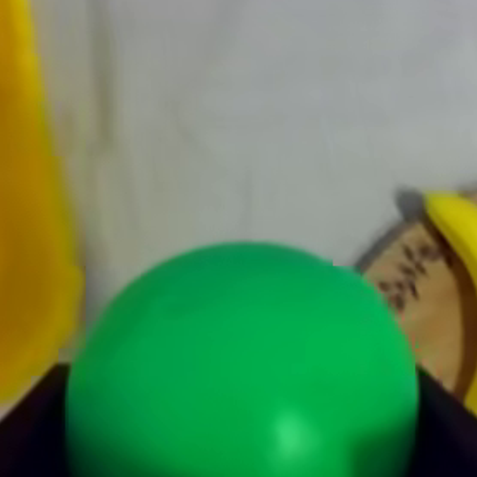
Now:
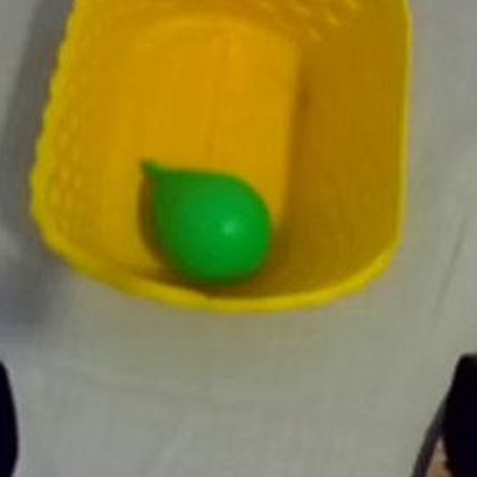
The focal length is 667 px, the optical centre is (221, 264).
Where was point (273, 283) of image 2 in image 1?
[7, 342]
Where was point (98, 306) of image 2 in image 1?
out of view
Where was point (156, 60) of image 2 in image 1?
out of view
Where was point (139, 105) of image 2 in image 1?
out of view
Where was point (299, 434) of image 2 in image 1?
hidden
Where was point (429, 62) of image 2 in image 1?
out of view
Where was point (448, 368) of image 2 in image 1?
hidden
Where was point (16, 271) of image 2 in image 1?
out of view
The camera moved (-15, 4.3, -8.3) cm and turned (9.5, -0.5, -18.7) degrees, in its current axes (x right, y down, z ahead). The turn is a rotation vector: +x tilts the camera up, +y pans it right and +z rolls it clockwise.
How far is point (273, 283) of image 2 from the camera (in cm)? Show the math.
In image 1: (7, 342)
Lens distortion: too large to triangulate
Depth ≈ 39.4 cm
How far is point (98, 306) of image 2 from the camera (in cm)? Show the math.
In image 1: out of view, so can't triangulate
Depth ≈ 42.3 cm
